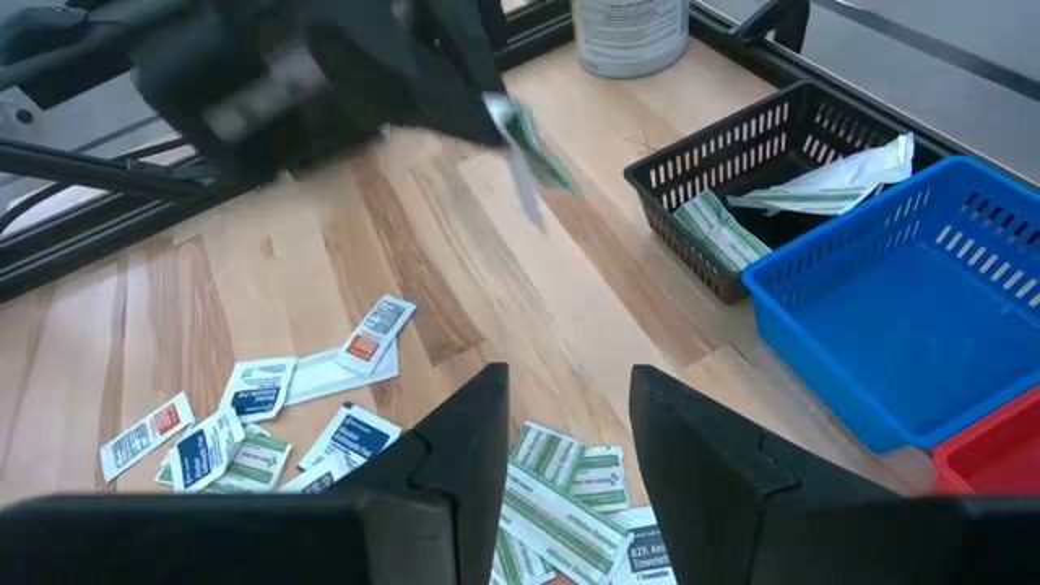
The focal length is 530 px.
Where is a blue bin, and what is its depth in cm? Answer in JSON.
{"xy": [897, 294], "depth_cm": 31.1}
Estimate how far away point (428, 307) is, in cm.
38.2
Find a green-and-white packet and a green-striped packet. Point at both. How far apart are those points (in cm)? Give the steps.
Green-and-white packet: at (572, 537), depth ≈ 27.1 cm
Green-striped packet: at (597, 486), depth ≈ 28.4 cm
Offset in the image plane ≈ 2.6 cm
Depth offset = 28.4 − 27.1 = 1.3 cm
Straight-line distance = √(offset in the image plane² + depth offset²) = √(2.6² + 1.3²) = 2.9 cm
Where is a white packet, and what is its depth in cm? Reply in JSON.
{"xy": [171, 416], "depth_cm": 36.8}
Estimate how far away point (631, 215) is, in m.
0.396
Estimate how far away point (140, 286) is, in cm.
46.2
